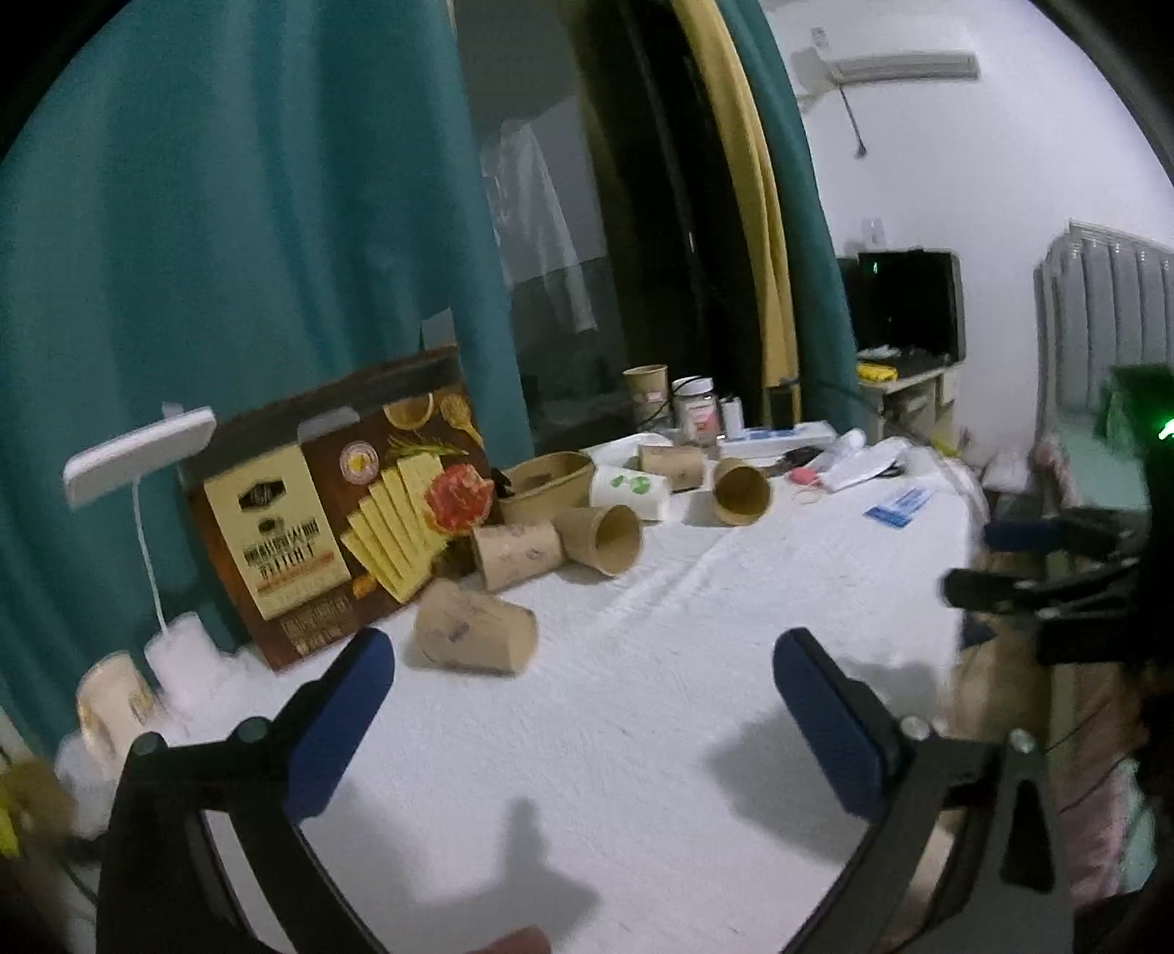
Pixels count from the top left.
- the cup at (511, 555) distance from lens: 45.6 cm
- approx. length of the cup at (511, 555): 9.1 cm
- width of the cup at (511, 555) in scene: 5.9 cm
